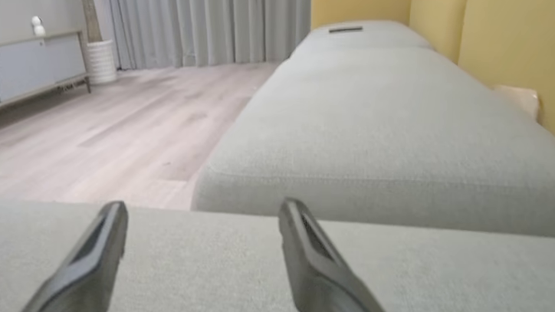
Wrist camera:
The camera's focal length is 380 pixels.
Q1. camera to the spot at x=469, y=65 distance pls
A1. 132.9 centimeters

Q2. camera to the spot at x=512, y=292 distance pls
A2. 28.1 centimeters

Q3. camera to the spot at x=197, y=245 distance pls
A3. 32.9 centimeters

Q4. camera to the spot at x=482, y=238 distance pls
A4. 35.9 centimeters

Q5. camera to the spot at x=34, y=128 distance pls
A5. 206.8 centimeters

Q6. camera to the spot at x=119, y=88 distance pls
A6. 305.0 centimeters

